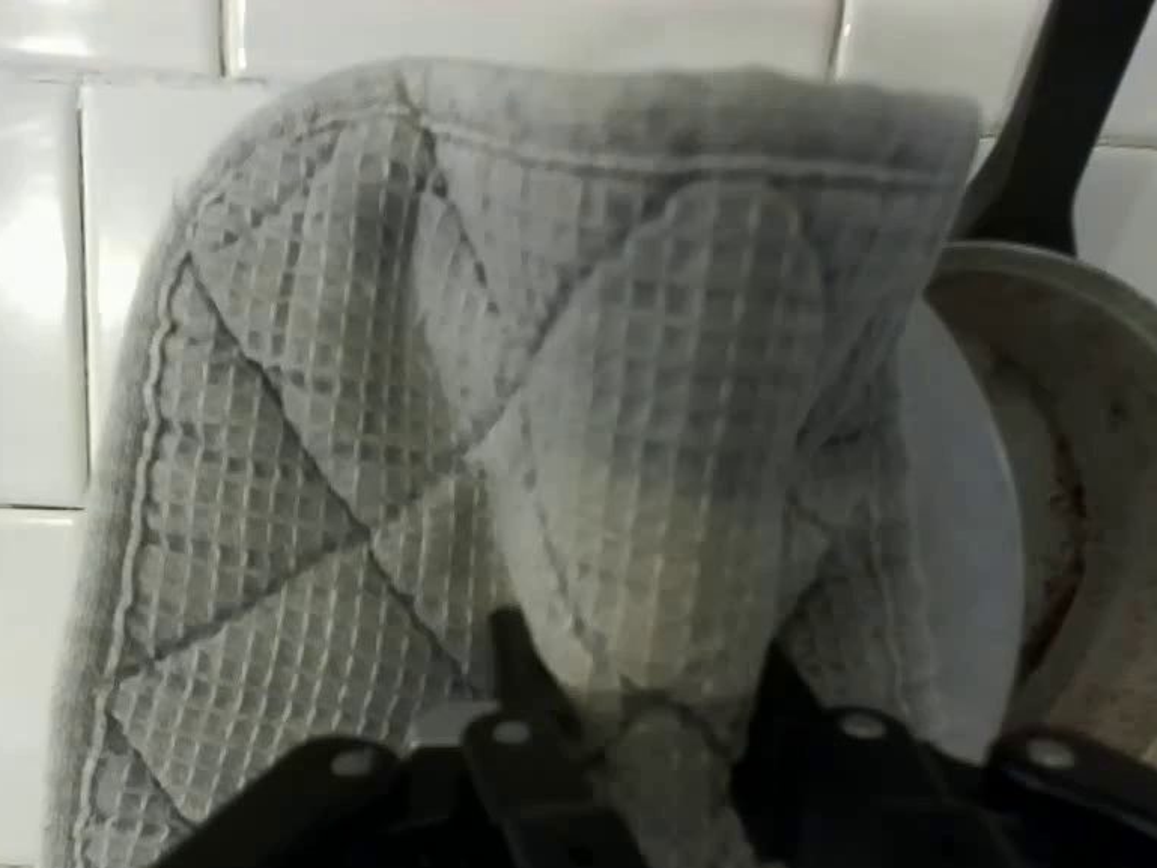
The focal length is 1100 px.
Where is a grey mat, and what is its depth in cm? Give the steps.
Location: (304, 495)
Opposite edges: (95, 487), (922, 545)
Span in the image = √((922 − 95)² + (545 − 487)²) = 829 px
Physical span ≈ 12.1 cm
Distance from the camera = focal length × physical span ÷ span in the image = 1100 × 12.1 ÷ 829 = 16.1 cm
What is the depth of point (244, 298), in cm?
16.0
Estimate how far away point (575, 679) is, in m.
0.142
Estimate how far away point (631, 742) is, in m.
0.140
